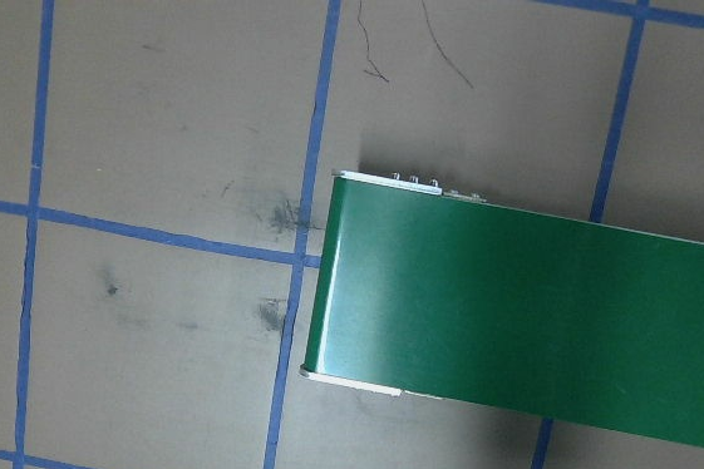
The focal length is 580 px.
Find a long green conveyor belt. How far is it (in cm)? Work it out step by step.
Pixel: (561, 319)
Edges: (539, 414), (573, 221)
Span in the image = √((573 − 539)² + (414 − 221)²) = 196 px
True span ≈ 14.4 cm
Depth = focal length × true span / span in the image = 580 × 14.4 / 196 = 42.6 cm
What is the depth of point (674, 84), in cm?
46.2
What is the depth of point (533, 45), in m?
0.464
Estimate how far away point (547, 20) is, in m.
0.460
